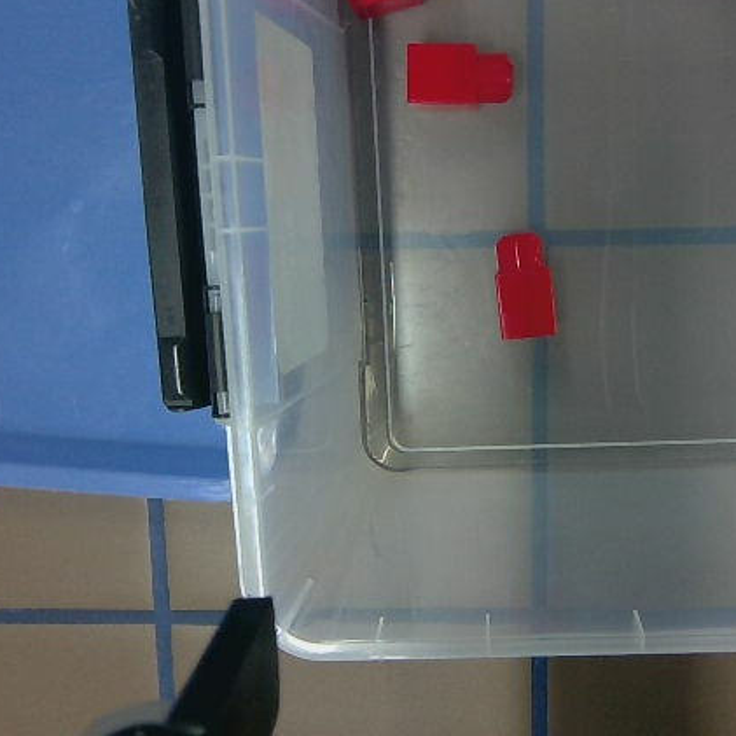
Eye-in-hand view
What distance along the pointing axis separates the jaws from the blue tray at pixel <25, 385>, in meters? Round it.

0.33 m

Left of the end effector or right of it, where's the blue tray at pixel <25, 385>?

Left

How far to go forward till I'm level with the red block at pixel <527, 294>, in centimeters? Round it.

29 cm

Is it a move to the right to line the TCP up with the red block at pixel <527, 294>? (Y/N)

Y

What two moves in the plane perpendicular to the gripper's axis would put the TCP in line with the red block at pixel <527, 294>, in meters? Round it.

Right: 0.02 m, then up: 0.04 m

